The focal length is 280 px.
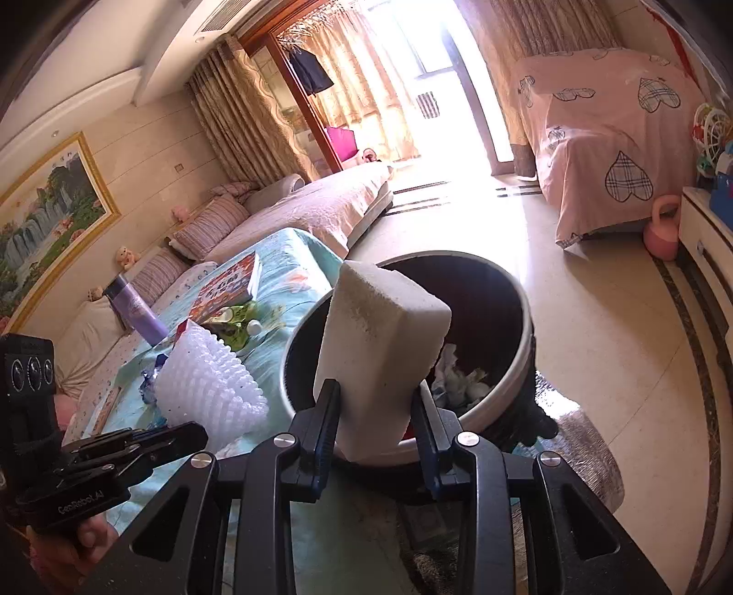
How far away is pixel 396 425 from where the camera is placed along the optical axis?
0.112 metres

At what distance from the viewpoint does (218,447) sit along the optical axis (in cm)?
14.1

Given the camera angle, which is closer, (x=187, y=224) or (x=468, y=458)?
(x=468, y=458)

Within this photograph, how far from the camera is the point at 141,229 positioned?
1855mm

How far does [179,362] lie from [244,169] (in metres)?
3.011

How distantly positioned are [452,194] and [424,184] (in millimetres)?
471

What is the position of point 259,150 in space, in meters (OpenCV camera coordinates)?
(-1.072, -1.562, 2.215)

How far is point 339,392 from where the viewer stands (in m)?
0.114

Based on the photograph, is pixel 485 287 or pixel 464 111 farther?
pixel 464 111

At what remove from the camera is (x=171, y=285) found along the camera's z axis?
1.805 meters

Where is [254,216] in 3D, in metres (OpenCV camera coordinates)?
(-1.022, -0.847, 2.187)

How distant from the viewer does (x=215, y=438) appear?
14.0 cm

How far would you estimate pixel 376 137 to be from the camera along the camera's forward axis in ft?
10.297

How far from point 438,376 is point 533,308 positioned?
28.26 inches

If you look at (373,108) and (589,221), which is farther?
(373,108)

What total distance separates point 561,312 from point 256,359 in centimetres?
84.4

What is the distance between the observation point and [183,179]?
2.159 m

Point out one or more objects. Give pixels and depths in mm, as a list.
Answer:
- waste bin (513, 403): 145 mm
- white foam block (380, 361): 95 mm
